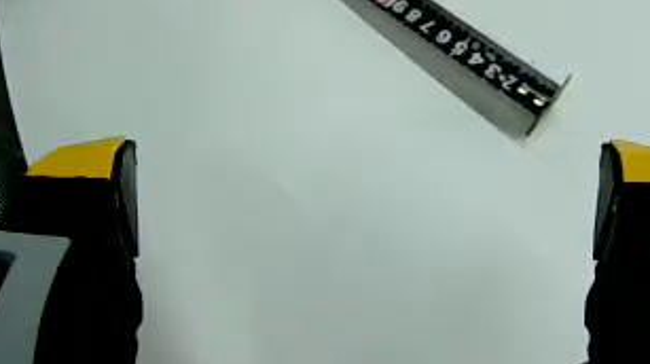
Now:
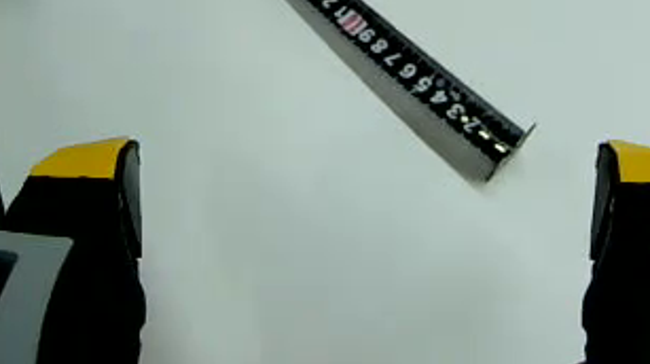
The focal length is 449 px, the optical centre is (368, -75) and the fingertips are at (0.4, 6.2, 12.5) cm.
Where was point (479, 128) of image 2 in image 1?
[517, 85]
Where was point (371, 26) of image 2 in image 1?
out of view
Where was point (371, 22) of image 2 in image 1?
out of view
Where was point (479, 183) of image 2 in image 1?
[519, 136]
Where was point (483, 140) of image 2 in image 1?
[522, 96]
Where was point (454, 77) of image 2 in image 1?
[488, 39]
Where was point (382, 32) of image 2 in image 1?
[415, 3]
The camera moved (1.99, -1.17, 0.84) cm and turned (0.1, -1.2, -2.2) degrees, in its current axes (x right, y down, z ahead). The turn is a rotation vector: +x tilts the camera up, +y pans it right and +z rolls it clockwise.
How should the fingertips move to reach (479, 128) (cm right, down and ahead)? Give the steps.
Match in image 1: (517, 85)
Lens distortion: too large to triangulate
Depth by eye ≈ 16.8 cm
Right of the camera ≈ 4.6 cm
Down from the camera ≈ 8.4 cm
Offset = (right, down, depth) - fingertips = (4.6, 8.4, 16.8) - (0.4, 6.2, 12.5) = (4.2, 2.2, 4.3) cm
Between the fingers? no
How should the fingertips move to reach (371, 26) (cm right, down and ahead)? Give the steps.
Match in image 1: out of view, so can't triangulate
Depth by eye ≈ 21.6 cm
Right of the camera = (x - centre x) × depth / focal length = (371 - 368) × 21.6 / 449 = 0.1 cm
Down from the camera = (y - centre y) × depth / focal length = (26 - (-75)) × 21.6 / 449 = 4.9 cm
Offset = (right, down, depth) - fingertips = (0.1, 4.9, 21.6) - (0.4, 6.2, 12.5) = (-0.3, -1.3, 9.1) cm
Between the fingers? no
